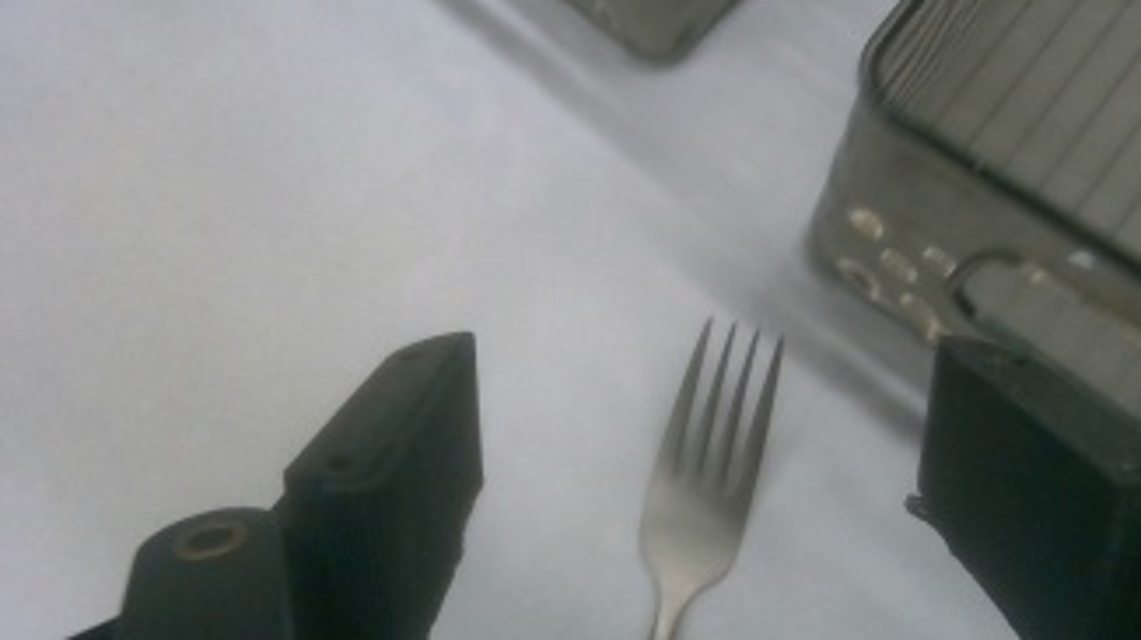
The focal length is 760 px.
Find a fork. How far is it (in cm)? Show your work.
Location: (698, 501)
Endpoints: (642, 529), (734, 552)
Size in pixels = sqrt((734 - 642)**2 + (552 - 529)**2) = 95 px
Real size ~ 2.2 cm
Distance = focal length * real size / size in pixels = 760 * 2.2 / 95 = 17.6 cm
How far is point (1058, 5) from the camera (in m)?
0.203
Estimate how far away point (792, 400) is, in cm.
18.5
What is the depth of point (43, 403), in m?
0.197
